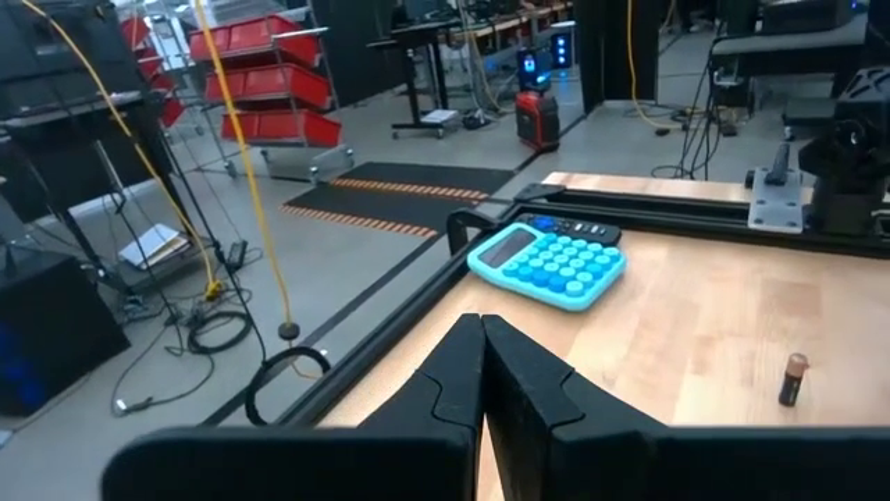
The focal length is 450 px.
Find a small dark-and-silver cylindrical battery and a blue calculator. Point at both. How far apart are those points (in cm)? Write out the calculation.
Small dark-and-silver cylindrical battery: pixel (798, 363), depth ≈ 30.7 cm
Blue calculator: pixel (561, 270), depth ≈ 47.7 cm
Difference in the image plane ≈ 13.6 cm
Depth difference = 47.7 - 30.7 = 17.0 cm
Total distance = √(difference in the image plane² + depth difference²) = √(13.6² + 17.0²) = 21.8 cm
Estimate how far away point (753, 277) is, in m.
0.46
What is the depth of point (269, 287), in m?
2.36
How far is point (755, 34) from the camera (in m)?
0.87
